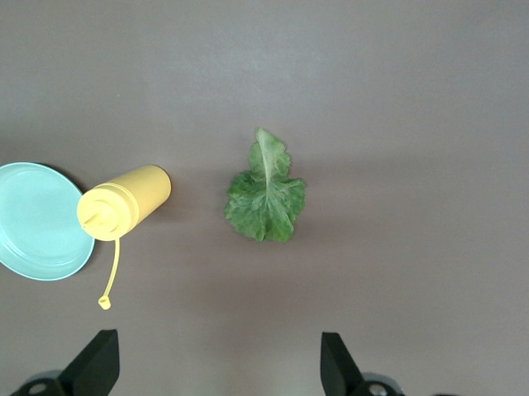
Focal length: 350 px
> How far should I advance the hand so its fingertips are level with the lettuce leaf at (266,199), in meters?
0.359 m
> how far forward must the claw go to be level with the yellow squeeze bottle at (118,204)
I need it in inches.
8.7 in
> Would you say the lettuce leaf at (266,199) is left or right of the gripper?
right
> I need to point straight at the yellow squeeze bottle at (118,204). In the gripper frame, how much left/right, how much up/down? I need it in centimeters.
left by 12.8 cm / up by 4.6 cm
